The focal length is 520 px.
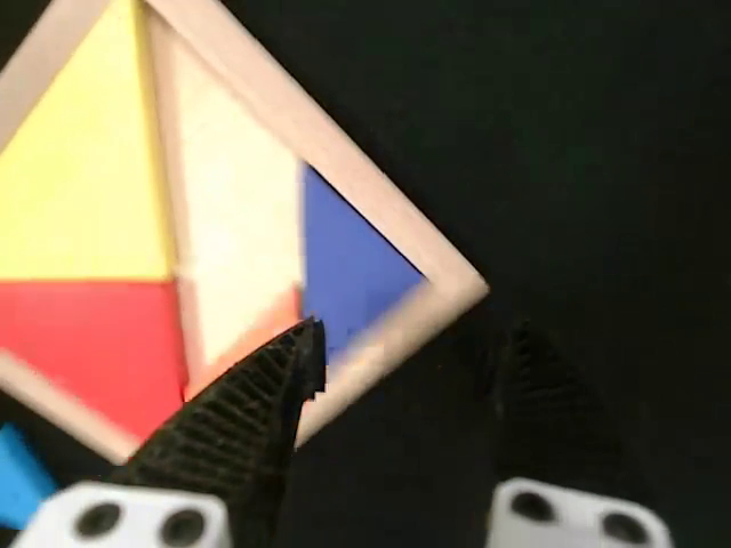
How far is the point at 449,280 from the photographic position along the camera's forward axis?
15.1 cm

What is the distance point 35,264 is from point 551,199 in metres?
0.145

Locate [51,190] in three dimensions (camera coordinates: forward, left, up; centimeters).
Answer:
(13.8, 8.1, 2.0)

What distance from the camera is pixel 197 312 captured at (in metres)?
0.153

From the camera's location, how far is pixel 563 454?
8.4cm

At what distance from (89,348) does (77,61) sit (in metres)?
0.080

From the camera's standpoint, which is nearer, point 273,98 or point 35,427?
point 273,98

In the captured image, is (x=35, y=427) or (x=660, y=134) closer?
(x=660, y=134)

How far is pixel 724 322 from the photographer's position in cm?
16.1

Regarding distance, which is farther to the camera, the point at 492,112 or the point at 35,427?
the point at 35,427

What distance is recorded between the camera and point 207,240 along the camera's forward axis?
14.6 centimetres

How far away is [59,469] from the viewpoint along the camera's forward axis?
0.568 ft

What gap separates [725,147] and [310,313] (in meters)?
0.124

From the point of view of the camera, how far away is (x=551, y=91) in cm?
13.6

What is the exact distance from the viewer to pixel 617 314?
16.0 cm

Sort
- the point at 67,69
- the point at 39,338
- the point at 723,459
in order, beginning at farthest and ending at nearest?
the point at 723,459 > the point at 39,338 > the point at 67,69

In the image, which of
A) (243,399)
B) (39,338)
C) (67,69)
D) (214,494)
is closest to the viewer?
(214,494)

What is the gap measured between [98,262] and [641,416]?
0.177 meters

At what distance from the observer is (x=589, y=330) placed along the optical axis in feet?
0.530

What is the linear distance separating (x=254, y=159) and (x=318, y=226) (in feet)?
0.081

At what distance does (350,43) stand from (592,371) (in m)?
0.123

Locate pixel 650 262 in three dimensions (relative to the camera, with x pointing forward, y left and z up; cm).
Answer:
(15.4, -8.6, 0.1)

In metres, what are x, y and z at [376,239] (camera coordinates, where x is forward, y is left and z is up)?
(0.145, -0.005, 0.007)
